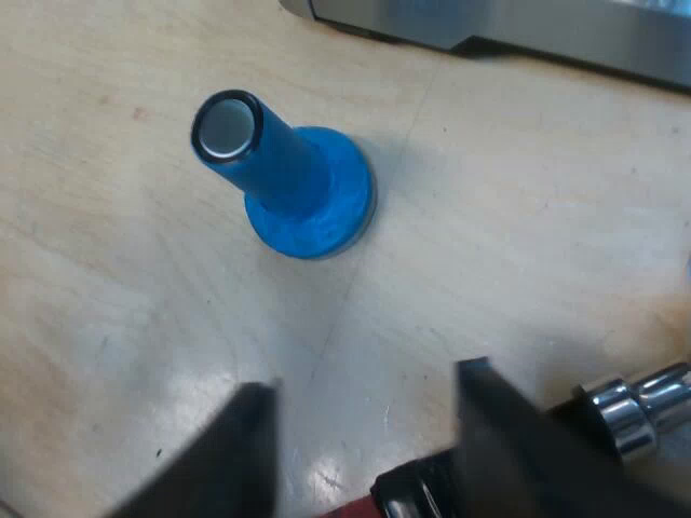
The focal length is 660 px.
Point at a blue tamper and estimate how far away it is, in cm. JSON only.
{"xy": [292, 178], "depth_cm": 20.9}
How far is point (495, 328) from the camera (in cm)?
22.3
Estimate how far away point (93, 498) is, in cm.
26.2
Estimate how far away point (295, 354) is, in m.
0.246
